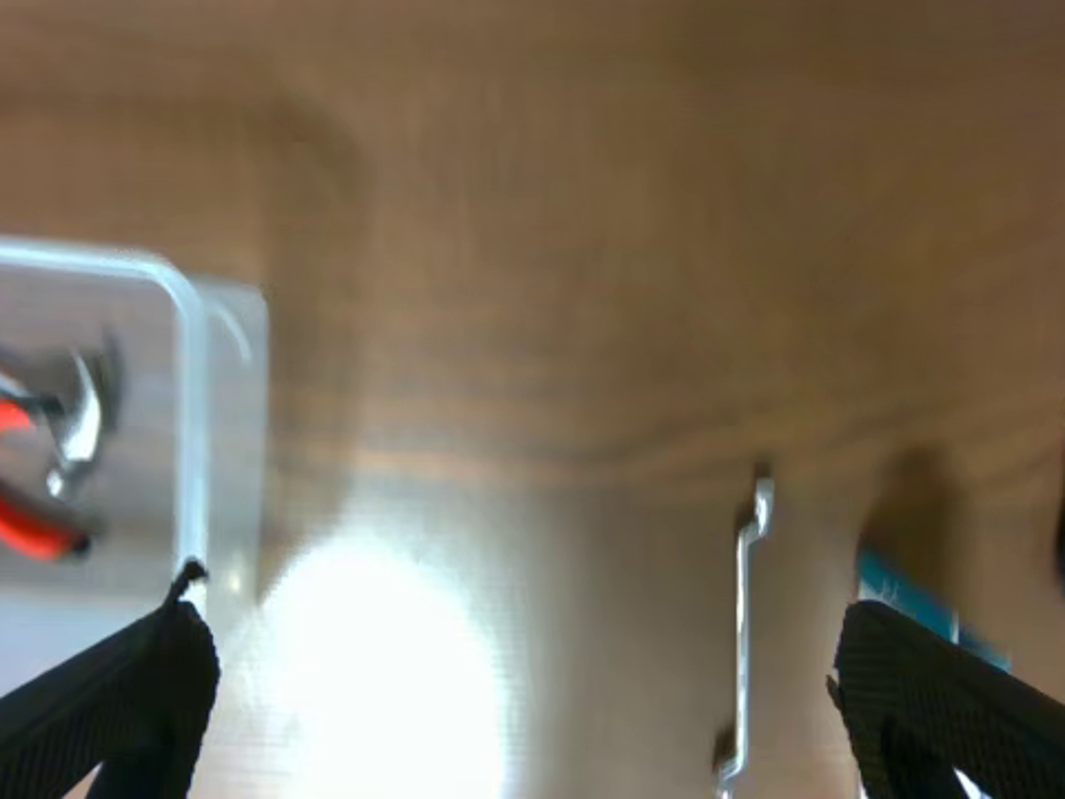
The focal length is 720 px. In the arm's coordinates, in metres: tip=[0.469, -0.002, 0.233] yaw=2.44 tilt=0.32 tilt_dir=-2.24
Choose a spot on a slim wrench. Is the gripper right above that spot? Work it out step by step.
Slim wrench: pixel (739, 706)
Spot straight below the gripper: (528, 414)
Error right in the image: about 0.105 m
Error up in the image: about -0.146 m
Image right, in the arm's axes = (cos(yaw), sin(yaw)) = (cos(2.44), sin(2.44)) = (-0.764, 0.645)
Image up, in the arm's axes = (-sin(yaw), cos(yaw)) = (-0.645, -0.764)
Move = error right * image right + error up * image up = 0.105 * (-0.764, 0.645) + (-0.146) * (-0.645, -0.764) = (0.014, 0.179) m
Goal = tip + move = (0.469, -0.002) + (0.014, 0.179) = (0.483, 0.177) m
Distance to move = sqrt(0.014^2 + 0.179^2) = 0.180 m
Lined up (within 0.02 m)? 0.180 >= 0.02, so no
